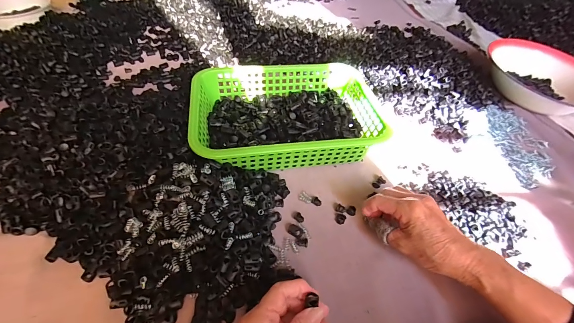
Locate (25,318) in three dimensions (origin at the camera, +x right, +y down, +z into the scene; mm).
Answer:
(-269, 161, 290)

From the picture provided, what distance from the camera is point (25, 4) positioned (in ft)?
2.58

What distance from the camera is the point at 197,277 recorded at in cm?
31.4

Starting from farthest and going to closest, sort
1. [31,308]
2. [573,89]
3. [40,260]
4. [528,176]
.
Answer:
[573,89] → [528,176] → [40,260] → [31,308]

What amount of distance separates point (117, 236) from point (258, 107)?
0.30 meters

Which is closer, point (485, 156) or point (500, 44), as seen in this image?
point (485, 156)

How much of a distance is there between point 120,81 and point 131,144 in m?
0.27

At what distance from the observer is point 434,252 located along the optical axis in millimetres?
302

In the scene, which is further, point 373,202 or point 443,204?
point 443,204

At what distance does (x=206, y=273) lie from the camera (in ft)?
1.03

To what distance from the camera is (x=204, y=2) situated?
2.774 ft

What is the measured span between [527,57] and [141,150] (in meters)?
0.93

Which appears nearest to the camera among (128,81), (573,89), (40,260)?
(40,260)

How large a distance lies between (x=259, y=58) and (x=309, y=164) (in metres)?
0.36

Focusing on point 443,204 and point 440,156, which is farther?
point 440,156

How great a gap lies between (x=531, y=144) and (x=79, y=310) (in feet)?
2.57

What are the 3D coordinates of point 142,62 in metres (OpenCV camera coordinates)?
(-0.337, -0.231, 0.660)

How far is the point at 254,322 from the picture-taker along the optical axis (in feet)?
0.83

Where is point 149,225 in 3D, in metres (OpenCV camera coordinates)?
(-0.161, 0.074, 0.331)

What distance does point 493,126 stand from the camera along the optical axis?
572 mm

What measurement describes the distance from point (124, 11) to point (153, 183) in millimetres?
680

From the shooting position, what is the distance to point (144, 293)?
30.6 centimetres

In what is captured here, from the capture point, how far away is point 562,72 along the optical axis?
0.71m
